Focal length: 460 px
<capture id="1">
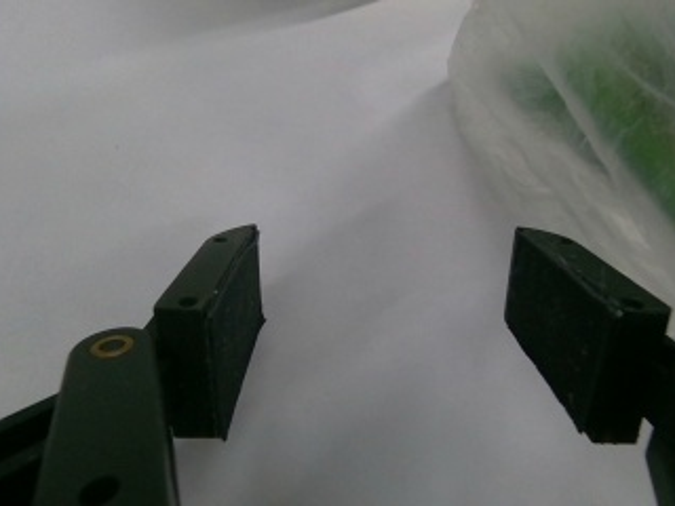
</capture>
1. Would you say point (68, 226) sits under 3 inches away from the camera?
No
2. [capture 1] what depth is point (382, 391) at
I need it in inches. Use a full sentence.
Point (382, 391) is at a depth of 5.0 inches.
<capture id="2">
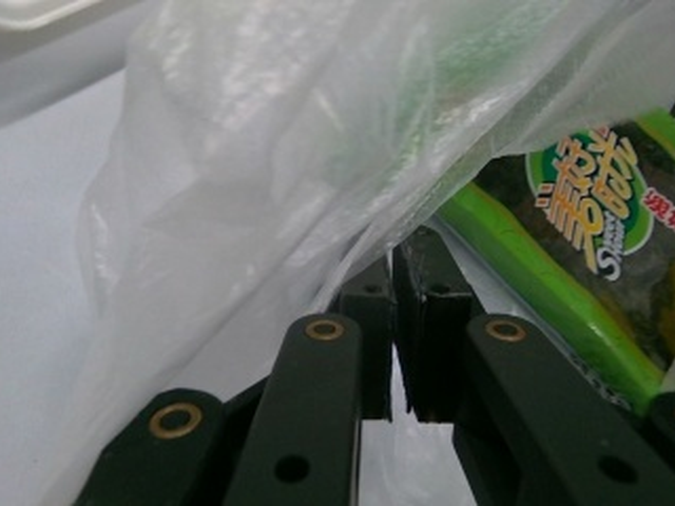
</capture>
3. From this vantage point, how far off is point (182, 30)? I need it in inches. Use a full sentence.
Judging by eye, point (182, 30) is 5.4 inches from the camera.
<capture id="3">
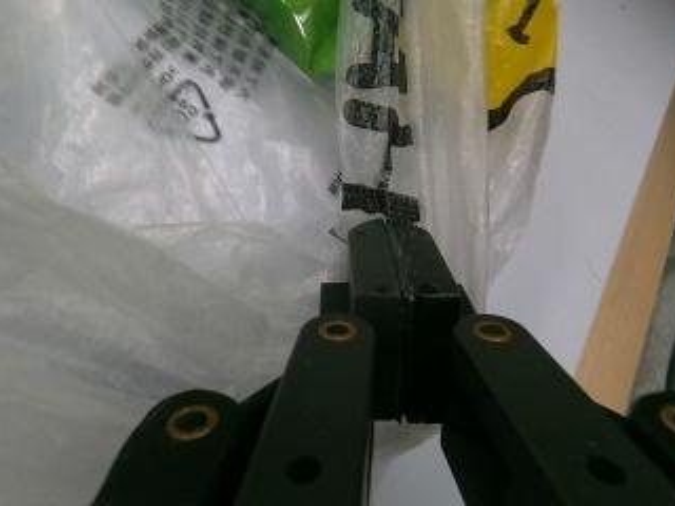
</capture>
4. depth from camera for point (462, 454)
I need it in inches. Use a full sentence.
The image puts point (462, 454) at a depth of 2.9 inches.
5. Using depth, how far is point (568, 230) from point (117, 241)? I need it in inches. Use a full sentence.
Going straight from point (568, 230) to point (117, 241) covers 5.3 inches.
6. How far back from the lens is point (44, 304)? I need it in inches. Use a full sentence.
The camera depth at point (44, 304) is 3.6 inches.
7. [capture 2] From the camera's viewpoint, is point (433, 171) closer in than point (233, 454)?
No
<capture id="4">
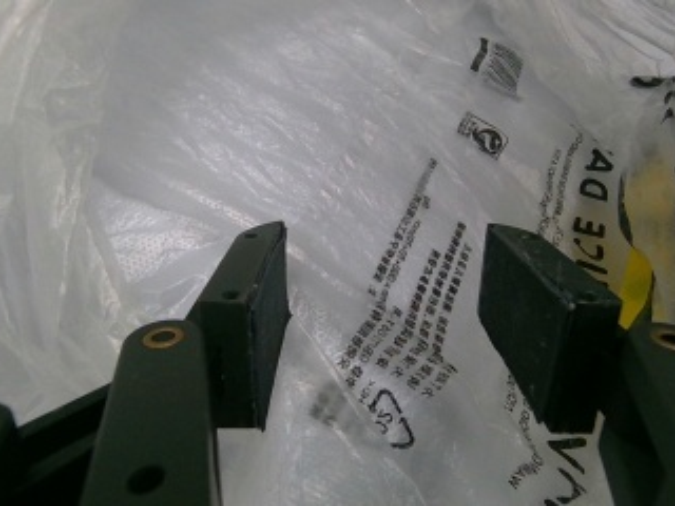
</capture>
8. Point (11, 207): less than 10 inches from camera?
Yes
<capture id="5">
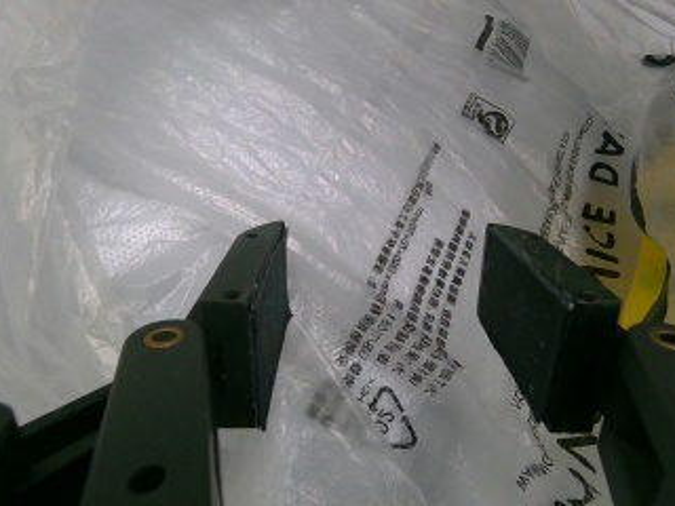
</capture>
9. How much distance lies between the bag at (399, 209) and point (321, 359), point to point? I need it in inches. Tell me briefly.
Straight-line distance, the bag at (399, 209) to point (321, 359): 2.3 inches.
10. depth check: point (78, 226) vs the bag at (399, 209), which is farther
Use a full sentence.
Of the two, point (78, 226) and the bag at (399, 209), the farther is the bag at (399, 209).
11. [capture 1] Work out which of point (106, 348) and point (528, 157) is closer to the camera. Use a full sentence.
Point (106, 348) and point (528, 157) differ in depth, and the closer of them is point (106, 348).
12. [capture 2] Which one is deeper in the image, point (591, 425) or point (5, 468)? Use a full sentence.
As for point (5, 468) and point (591, 425), the farther away is point (5, 468).
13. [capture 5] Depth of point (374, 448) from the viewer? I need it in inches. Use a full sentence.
Point (374, 448) appears at a camera distance of 4.5 inches.
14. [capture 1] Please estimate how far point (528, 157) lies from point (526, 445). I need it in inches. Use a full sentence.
From point (528, 157) to point (526, 445) it is 4.0 inches.
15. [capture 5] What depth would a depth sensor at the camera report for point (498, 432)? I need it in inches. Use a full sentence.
The camera depth at point (498, 432) is 4.9 inches.
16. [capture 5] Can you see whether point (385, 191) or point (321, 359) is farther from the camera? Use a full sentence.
Of the pair point (385, 191) and point (321, 359), the one farther out is point (385, 191).
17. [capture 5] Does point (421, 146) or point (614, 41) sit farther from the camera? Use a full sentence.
Given point (421, 146) and point (614, 41), the farther one from the lens is point (614, 41).
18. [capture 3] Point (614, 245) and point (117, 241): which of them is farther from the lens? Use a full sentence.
Of point (614, 245) and point (117, 241), the more remote from the camera is point (614, 245).
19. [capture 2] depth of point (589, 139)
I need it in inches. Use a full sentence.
The distance from the camera to point (589, 139) is 6.6 inches.
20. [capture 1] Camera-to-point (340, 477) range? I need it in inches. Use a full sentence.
The camera sees point (340, 477) at a depth of 4.5 inches.
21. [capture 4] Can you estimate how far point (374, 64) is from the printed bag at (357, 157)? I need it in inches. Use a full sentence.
Taking depth into account, the printed bag at (357, 157) and point (374, 64) are 1.9 inches apart.
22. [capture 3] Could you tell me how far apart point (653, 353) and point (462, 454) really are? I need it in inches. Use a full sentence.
Taking depth into account, point (653, 353) and point (462, 454) are 6.5 inches apart.
